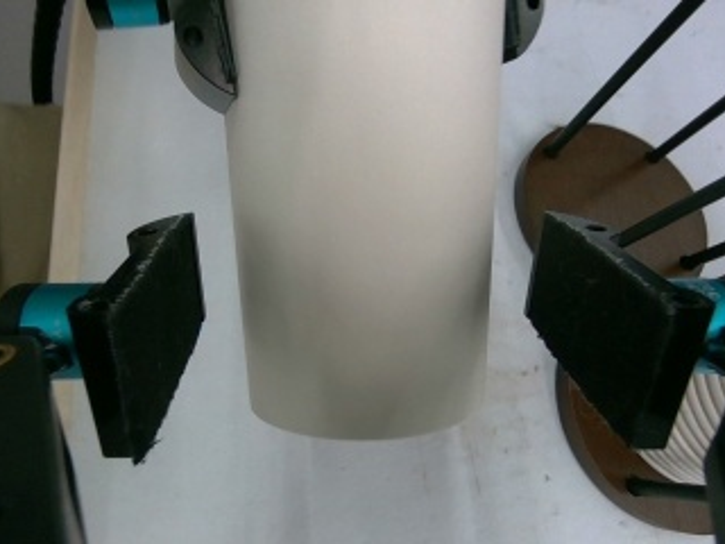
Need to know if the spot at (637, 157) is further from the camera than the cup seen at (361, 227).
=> yes
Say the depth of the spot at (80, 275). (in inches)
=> 8.0
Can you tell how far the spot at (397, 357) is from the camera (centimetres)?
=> 8.4
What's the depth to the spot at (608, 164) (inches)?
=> 11.0
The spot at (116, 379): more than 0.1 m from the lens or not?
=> no
